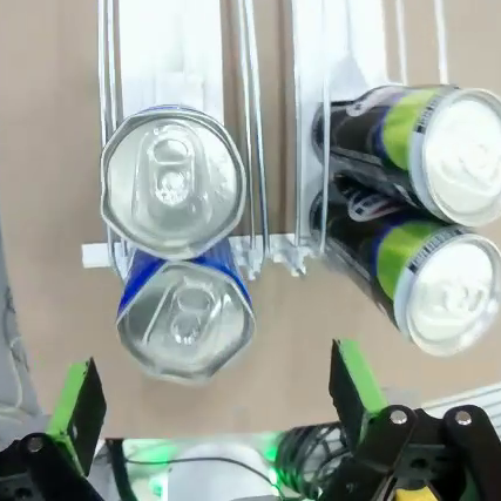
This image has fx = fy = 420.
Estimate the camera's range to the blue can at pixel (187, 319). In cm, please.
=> The depth is 15.6 centimetres.
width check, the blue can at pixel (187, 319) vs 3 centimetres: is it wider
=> Yes.
